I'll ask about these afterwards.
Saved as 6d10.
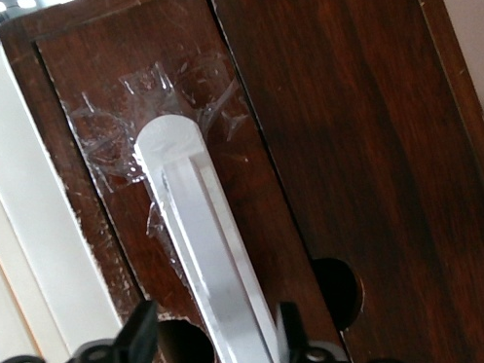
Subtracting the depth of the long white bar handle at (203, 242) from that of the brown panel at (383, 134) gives 4.1 cm.
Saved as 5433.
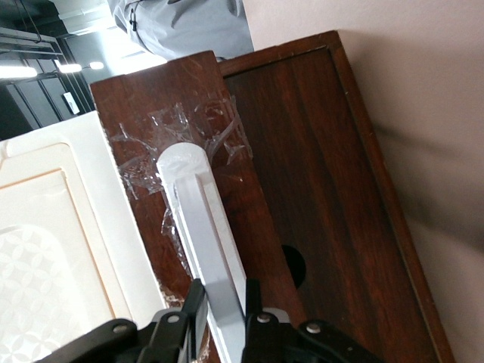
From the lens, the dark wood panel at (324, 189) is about 24.8 cm away.
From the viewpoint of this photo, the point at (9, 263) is 22.2 cm away.
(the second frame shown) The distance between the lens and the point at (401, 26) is 18.3 cm.
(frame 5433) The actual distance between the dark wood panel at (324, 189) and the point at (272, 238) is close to 8.4 cm.
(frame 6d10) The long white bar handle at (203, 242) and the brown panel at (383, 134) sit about 11.0 cm from each other.
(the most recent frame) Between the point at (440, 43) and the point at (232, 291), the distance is 17.6 cm.
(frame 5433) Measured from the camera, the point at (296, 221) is 24.5 cm away.
